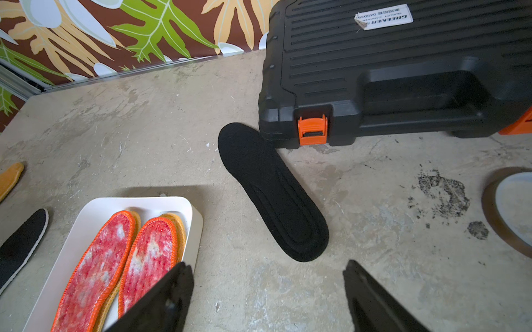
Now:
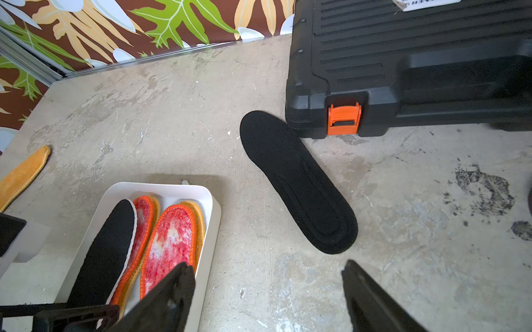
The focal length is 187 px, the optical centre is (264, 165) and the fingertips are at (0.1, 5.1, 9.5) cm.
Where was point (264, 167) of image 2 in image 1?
[241, 177]
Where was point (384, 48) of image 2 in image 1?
[347, 64]
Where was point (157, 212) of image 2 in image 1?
[137, 226]
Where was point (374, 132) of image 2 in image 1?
[342, 142]
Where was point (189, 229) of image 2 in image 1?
[169, 241]
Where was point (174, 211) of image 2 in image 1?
[155, 224]
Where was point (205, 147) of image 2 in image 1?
[184, 159]
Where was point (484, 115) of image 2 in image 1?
[438, 124]
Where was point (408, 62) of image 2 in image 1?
[367, 77]
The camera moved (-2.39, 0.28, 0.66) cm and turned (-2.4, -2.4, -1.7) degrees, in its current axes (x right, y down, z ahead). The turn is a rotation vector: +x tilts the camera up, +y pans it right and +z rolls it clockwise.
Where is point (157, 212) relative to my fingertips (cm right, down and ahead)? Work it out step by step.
Same point in image 1: (137, 226)
Lens distortion: small
With the camera's turn undone = (137, 226) rotated by (2.4, 2.4, 1.7) degrees = (148, 212)
Parallax in x = 148 - 157 = -9 px, too small to triangulate
Depth by eye ~ 27.9 cm
Right of the camera ~ -16.1 cm
Down from the camera ~ 6.5 cm
From the fingertips = (right, down, depth) - fingertips = (-16.1, 6.5, 27.9) - (0.1, 5.1, 9.5) = (-16.2, 1.4, 18.4) cm
Between the fingers? no
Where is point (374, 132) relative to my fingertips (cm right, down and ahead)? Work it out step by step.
Same point in image 1: (342, 142)
Lens distortion: small
With the camera's turn undone = (342, 142) rotated by (2.4, 2.4, 1.7) degrees = (353, 136)
Parallax in x = 353 - 374 = -21 px
Pixels from centre = 353 - 264 = 89 px
Depth = (focal length * move right - pixels from centre * move ahead) / parallax = (187 * (-2.39) - 89 * 0.66) / (-21) = (-446.93 - 58.74) / (-21) = -505.67 / (-21) = 24.1 cm
Right of the camera ~ 14.1 cm
Down from the camera ~ -4.0 cm
From the fingertips = (right, down, depth) - fingertips = (14.1, -4.0, 24.1) - (0.1, 5.1, 9.5) = (14.0, -9.1, 14.6) cm
Between the fingers? no
